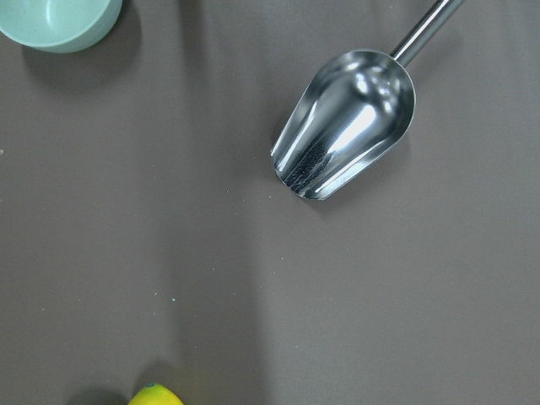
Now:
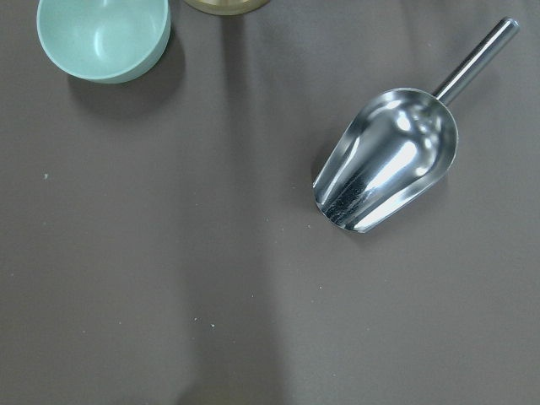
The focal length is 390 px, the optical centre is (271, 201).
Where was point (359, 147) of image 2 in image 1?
[318, 111]
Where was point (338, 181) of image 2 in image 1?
[297, 148]
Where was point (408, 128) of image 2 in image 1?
[367, 91]
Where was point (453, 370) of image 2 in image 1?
[417, 339]
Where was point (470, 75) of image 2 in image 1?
[428, 33]
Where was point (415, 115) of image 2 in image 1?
[374, 77]
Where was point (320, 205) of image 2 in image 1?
[279, 173]
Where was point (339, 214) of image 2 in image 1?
[299, 183]
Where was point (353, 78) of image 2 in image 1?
[313, 42]
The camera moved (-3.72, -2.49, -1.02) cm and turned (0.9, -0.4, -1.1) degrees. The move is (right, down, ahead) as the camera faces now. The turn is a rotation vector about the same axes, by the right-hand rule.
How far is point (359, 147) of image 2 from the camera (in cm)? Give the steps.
Same point in image 1: (318, 111)
Lens distortion: small
Without the rotation = (318, 111) rotated by (-0.9, 0.4, 1.1) degrees = (322, 118)
Parallax in x = 322 - 359 = -37 px
Pixels from centre = 322 - 271 = 51 px
Depth = (focal length × move right - pixels from centre × move ahead) / parallax = (390 × (-3.72) - 51 × (-1.02)) / (-37) = (-1450.8 - (-52.02)) / (-37) = -1398.78 / (-37) = 37.8 cm
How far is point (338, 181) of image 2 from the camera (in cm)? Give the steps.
Same point in image 1: (297, 148)
Lens distortion: small
Without the rotation = (297, 148) rotated by (-0.9, 0.4, 1.1) degrees = (301, 155)
Parallax in x = 301 - 338 = -37 px
Pixels from centre = 301 - 271 = 30 px
Depth = (focal length × move right - pixels from centre × move ahead) / parallax = (390 × (-3.72) - 30 × (-1.02)) / (-37) = (-1450.8 - (-30.6)) / (-37) = -1420.2 / (-37) = 38.4 cm
